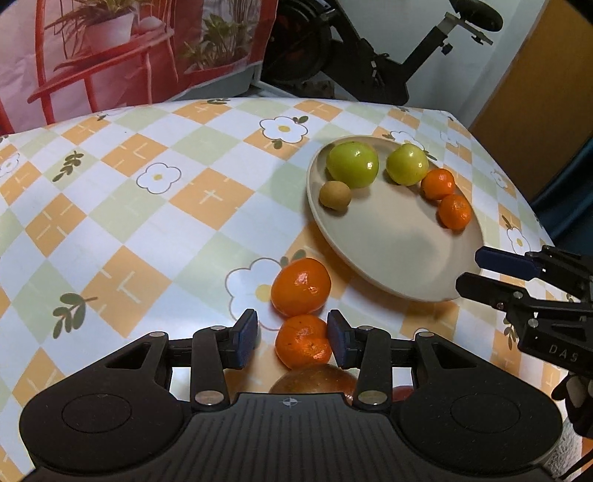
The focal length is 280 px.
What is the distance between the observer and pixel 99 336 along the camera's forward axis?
156 millimetres

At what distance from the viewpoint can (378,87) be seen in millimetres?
981

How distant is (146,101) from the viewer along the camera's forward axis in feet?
2.230

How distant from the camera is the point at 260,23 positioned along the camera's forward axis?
82.7 cm

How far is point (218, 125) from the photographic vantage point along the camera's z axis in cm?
29.2

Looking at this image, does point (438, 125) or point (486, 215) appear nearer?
point (486, 215)

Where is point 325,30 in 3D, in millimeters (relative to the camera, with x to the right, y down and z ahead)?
(150, -927, 889)

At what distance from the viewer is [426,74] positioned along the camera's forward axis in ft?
3.362

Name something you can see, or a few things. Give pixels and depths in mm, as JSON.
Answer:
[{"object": "counter", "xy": [148, 208], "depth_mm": 217}, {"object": "apple", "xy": [311, 378], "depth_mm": 128}]

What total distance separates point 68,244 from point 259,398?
0.223 m

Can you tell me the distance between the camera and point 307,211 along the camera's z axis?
24.8cm

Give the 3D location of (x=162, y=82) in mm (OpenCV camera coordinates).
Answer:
(-399, -528, 683)

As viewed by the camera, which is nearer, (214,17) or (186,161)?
(186,161)

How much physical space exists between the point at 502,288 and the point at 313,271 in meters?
0.131

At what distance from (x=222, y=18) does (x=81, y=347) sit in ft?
3.326

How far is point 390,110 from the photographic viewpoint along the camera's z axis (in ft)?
1.330

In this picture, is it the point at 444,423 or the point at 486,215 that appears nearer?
the point at 444,423

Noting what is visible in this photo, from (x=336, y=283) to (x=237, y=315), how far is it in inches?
3.18
